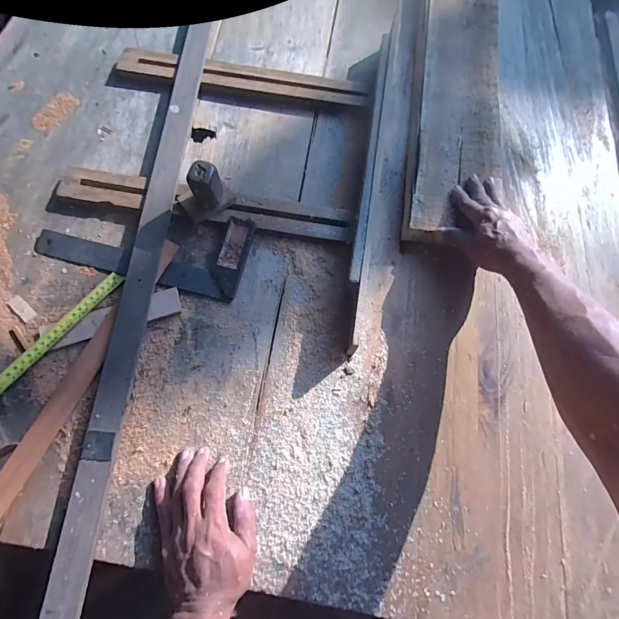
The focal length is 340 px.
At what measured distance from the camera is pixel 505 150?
60.8cm

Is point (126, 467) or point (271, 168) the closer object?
point (126, 467)

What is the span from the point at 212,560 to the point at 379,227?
476mm

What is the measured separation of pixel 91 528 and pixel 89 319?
251mm

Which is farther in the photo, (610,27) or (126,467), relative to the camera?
(610,27)

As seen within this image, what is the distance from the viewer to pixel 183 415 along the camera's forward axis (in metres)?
0.437

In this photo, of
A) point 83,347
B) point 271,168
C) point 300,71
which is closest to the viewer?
point 83,347

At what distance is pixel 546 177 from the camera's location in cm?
59.6

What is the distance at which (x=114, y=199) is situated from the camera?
1.714 ft

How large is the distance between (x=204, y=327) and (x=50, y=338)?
0.195m

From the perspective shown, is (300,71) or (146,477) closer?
(146,477)

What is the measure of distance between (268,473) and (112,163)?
1.759ft

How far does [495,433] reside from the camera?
44.1 cm

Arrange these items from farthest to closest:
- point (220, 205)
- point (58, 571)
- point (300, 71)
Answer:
point (300, 71), point (220, 205), point (58, 571)

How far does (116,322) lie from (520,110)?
2.590ft

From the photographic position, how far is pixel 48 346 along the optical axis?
0.450m

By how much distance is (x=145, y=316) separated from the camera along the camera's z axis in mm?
466

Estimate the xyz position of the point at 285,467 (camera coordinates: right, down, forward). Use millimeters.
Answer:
(-29, 192, 421)

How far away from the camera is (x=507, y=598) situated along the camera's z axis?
0.383m

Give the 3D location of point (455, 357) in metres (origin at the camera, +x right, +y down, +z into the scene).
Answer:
(0.202, 0.066, 0.476)

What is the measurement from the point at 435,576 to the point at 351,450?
6.29 inches

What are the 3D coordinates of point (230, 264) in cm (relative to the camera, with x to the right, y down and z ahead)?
(-11.3, -6.4, 49.3)

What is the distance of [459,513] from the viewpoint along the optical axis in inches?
16.18
